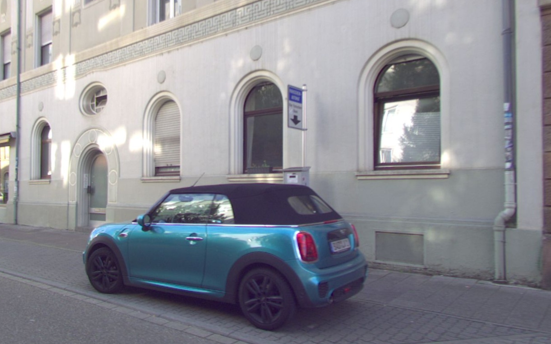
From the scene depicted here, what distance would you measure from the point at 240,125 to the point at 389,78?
3.12 m

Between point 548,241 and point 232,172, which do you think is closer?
point 548,241

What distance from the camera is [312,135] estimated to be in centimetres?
862

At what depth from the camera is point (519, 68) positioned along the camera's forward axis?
692 centimetres

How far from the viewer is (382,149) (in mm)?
8393

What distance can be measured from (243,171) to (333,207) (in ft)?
15.3

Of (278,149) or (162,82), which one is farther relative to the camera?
(278,149)

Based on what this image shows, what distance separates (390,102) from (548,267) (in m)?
3.52

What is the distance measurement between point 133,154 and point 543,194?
882cm

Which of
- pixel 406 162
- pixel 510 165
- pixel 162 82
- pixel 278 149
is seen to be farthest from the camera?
pixel 278 149

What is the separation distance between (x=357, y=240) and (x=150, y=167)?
295 inches

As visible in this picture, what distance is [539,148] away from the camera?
21.8 feet

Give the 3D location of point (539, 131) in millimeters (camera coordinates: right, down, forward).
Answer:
(3475, -520, 6655)

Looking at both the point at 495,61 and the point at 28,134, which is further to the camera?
the point at 28,134

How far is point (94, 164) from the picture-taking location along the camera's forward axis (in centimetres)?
1305

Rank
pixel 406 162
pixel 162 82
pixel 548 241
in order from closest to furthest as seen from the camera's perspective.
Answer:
pixel 548 241
pixel 406 162
pixel 162 82

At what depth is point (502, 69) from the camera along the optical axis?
7041 mm

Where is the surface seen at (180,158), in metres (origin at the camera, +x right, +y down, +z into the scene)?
(-2.36, -0.34, 10.97)

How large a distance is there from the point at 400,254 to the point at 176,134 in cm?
605

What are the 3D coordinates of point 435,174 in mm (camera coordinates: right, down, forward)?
(2425, 32, 7418)

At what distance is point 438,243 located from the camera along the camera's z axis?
288 inches

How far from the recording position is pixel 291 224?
14.6 ft

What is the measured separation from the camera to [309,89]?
8561 mm
